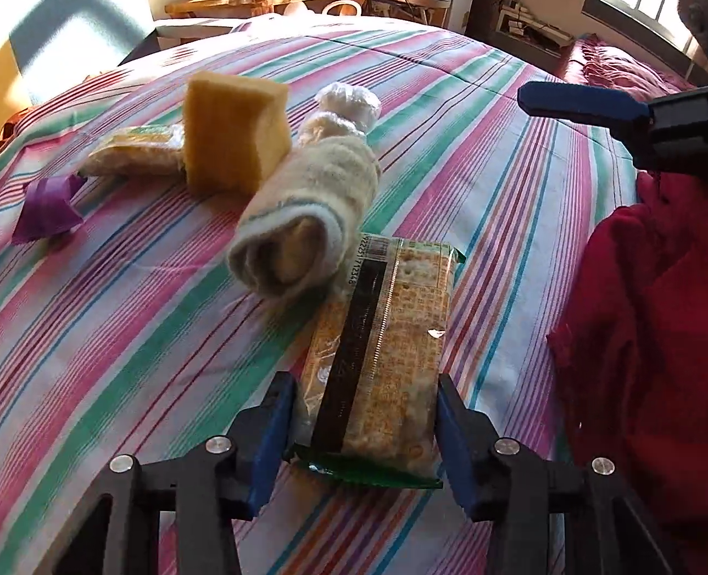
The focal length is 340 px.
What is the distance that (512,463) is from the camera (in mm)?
66

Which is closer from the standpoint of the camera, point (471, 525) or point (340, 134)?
point (471, 525)

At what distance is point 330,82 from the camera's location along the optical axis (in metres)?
0.290

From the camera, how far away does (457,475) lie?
0.257 feet

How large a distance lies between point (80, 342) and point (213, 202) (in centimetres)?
11.1

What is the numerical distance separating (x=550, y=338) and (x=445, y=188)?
11.4cm

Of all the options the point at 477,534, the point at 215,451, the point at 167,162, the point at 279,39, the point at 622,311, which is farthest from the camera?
the point at 279,39

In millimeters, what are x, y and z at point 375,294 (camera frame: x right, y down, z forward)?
(8, 3, 130)

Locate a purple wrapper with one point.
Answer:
(48, 207)

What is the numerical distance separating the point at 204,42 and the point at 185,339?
495 mm

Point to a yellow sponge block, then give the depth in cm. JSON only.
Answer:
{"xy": [234, 133], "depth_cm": 15.6}

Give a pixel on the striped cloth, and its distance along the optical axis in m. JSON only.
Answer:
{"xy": [116, 325], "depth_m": 0.135}

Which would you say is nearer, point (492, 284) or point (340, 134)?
point (492, 284)

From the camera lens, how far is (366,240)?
0.144m

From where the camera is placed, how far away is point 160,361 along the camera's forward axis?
12.8 cm

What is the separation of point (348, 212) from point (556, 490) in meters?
0.114

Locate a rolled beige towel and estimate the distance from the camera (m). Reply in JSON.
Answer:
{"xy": [308, 216], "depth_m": 0.111}

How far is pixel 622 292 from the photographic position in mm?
131

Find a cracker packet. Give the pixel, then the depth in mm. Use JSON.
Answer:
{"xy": [383, 347], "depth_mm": 117}

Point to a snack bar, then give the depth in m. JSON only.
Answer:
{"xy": [135, 150], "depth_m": 0.181}

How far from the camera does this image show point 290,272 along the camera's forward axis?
4.95 inches

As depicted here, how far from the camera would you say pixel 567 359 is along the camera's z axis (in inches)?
4.79

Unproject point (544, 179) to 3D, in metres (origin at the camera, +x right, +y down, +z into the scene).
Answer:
(0.145, -0.083, 0.220)
